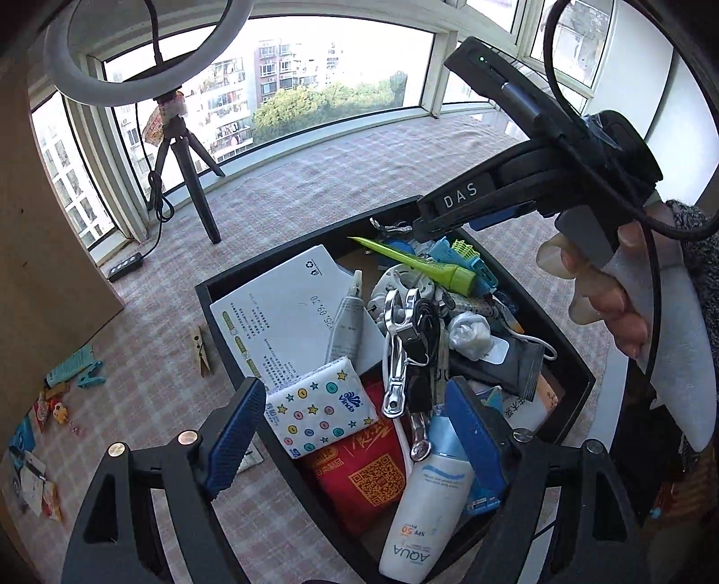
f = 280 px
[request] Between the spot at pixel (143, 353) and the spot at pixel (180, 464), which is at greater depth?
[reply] the spot at pixel (143, 353)
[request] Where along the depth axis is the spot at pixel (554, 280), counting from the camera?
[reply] about 36.6 centimetres
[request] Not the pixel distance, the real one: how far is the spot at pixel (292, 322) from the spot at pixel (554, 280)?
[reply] about 40.4 centimetres
